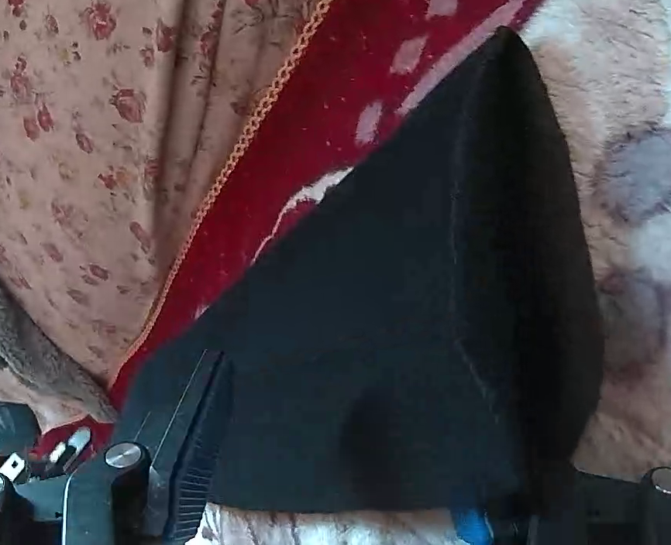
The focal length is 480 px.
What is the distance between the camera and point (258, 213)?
263mm

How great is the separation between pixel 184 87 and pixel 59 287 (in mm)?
315

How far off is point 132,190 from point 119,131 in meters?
0.051

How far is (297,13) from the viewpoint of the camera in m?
0.234

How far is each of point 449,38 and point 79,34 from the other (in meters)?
0.250

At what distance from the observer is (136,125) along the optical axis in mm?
290

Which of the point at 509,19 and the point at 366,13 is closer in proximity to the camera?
the point at 509,19

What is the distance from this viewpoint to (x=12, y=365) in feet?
1.741

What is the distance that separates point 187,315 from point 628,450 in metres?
0.338

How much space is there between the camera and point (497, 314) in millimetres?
87

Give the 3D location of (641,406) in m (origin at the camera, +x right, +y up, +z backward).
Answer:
(0.059, -0.027, -0.076)

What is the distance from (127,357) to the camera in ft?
1.738

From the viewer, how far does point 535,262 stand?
87 mm

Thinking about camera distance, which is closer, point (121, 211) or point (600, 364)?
point (600, 364)

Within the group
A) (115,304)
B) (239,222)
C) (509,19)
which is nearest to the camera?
(509,19)

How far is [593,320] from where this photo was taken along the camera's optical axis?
0.278 ft

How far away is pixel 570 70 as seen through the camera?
0.102 meters

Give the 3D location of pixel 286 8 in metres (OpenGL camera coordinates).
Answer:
(-0.026, 0.143, -0.231)

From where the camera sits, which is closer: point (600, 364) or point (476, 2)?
point (600, 364)

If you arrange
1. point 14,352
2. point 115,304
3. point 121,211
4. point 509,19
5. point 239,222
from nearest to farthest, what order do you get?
1. point 509,19
2. point 239,222
3. point 121,211
4. point 115,304
5. point 14,352

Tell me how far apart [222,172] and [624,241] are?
0.915 feet

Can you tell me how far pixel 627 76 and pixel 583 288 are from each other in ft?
0.169

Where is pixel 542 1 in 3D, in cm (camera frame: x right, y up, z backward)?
(6.0, 7.6, -11.1)
